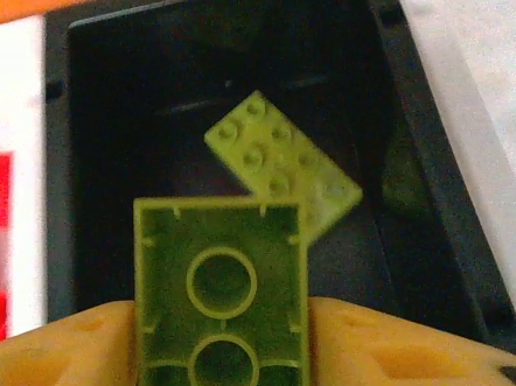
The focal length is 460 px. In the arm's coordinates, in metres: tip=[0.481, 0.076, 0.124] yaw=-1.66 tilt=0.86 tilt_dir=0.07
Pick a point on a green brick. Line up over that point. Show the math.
Green brick: pixel (222, 352)
Where the gripper would land: (222, 322)
Error right in the image: about 0.001 m
Error up in the image: about -0.006 m
Image right, in the arm's axes = (cos(yaw), sin(yaw)) = (cos(-1.66), sin(-1.66)) = (-0.089, -0.996)
Image up, in the arm's axes = (-sin(yaw), cos(yaw)) = (0.996, -0.089)
Move = error right * image right + error up * image up = 0.001 * (-0.089, -0.996) + (-0.006) * (0.996, -0.089) = (-0.006, 0.000) m
Goal = tip + move = (0.481, 0.076) + (-0.006, 0.000) = (0.475, 0.076) m
Distance to move = sqrt((-0.006)^2 + 0.000^2) = 0.006 m
Lined up before the move (within 0.02 m)? 0.006 < 0.02, so yes
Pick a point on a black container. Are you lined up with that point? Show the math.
Black container: pixel (147, 67)
Where the gripper would land: (222, 322)
Error right in the image: about -0.039 m
Error up in the image: about 0.103 m
Image right, in the arm's axes = (cos(yaw), sin(yaw)) = (cos(-1.66), sin(-1.66)) = (-0.089, -0.996)
Image up, in the arm's axes = (-sin(yaw), cos(yaw)) = (0.996, -0.089)
Move = error right * image right + error up * image up = -0.039 * (-0.089, -0.996) + 0.103 * (0.996, -0.089) = (0.106, 0.030) m
Goal = tip + move = (0.481, 0.076) + (0.106, 0.030) = (0.587, 0.106) m
Distance to move = sqrt(0.106^2 + 0.030^2) = 0.110 m
Lined up (within 0.02 m)? 0.110 >= 0.02, so no
